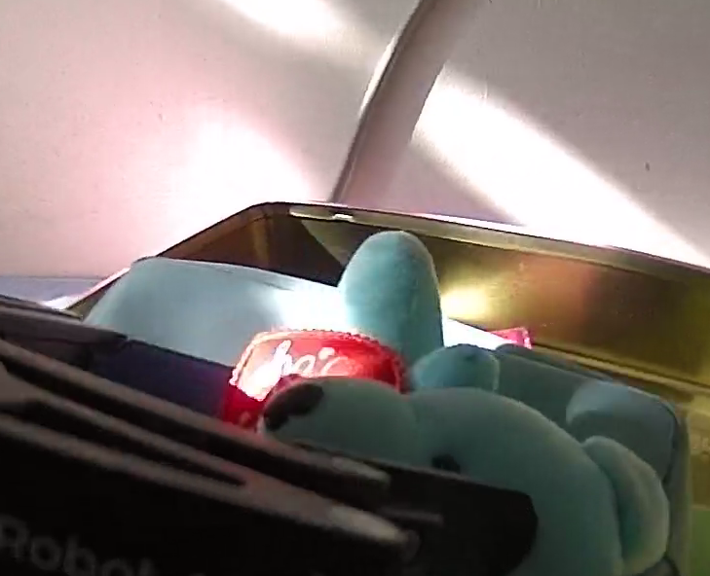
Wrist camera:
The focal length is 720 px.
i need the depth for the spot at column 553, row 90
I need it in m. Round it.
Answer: The camera is 0.34 m from the spot at column 553, row 90.
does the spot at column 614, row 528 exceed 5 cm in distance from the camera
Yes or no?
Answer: yes
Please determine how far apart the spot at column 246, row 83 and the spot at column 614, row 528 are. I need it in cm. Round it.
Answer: My estimate is 34 cm.
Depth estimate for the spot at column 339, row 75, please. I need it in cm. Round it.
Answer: Close to 37 cm.
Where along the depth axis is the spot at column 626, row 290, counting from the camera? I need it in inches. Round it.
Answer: 11 in.
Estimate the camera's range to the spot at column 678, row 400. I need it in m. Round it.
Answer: Roughly 0.29 m.
